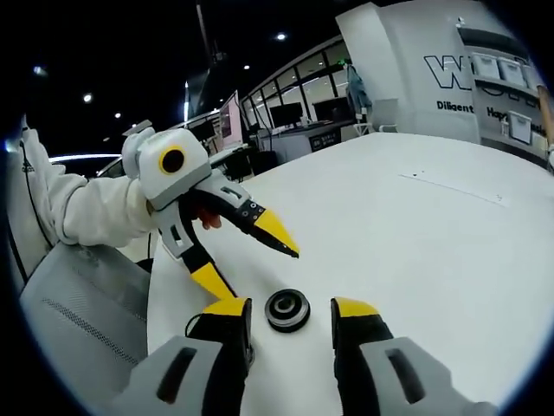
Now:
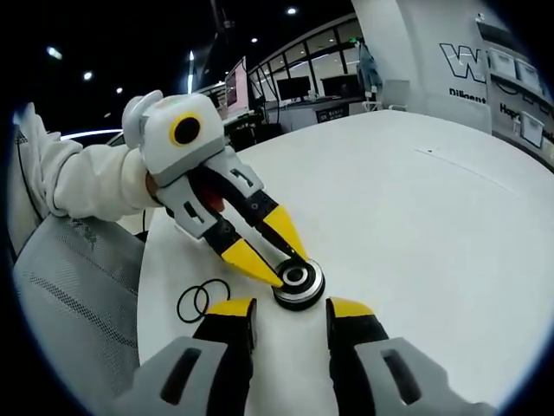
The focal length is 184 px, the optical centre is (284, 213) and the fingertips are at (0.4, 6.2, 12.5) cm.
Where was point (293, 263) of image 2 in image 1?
[283, 295]
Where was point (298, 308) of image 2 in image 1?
[289, 331]
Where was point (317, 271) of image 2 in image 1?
[302, 301]
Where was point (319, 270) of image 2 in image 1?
[305, 300]
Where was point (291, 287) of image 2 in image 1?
[281, 314]
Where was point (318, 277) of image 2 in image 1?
[304, 305]
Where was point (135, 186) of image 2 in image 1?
[139, 211]
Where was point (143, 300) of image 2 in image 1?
[150, 325]
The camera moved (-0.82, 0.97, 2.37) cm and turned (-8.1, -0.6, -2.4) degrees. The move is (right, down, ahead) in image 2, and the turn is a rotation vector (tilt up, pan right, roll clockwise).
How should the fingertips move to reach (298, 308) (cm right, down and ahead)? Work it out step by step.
In image 1: (289, 331)
Lens distortion: significant, but it mostly cancels in the depth
With the camera's turn undone = (289, 331) rotated by (8.1, 0.6, 2.4) degrees = (286, 297)
Shift in x = 286 - 298 = -12 px
Pixels from centre = 286 - 284 = 2 px
Depth = (focal length · move right - pixels from centre · move ahead) / shift = (184 · (-0.82) - 2 · 2.37) / (-12) = (-150.88 - 4.74) / (-12) = -155.62 / (-12) = 13.0 cm
Right of the camera ≈ 1.1 cm
Down from the camera ≈ 7.5 cm
Offset = (right, down, depth) - fingertips = (1.1, 7.5, 13.0) - (0.4, 6.2, 12.5) = (0.7, 1.3, 0.5) cm
Between the fingers? maybe
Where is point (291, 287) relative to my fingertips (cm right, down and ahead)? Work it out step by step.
In image 1: (281, 314)
Lens distortion: too large to triangulate
Estimated depth ≈ 13.1 cm
Right of the camera ≈ 0.5 cm
Down from the camera ≈ 5.6 cm
Offset = (right, down, depth) - fingertips = (0.5, 5.6, 13.1) - (0.4, 6.2, 12.5) = (0.1, -0.6, 0.6) cm
Between the fingers? maybe
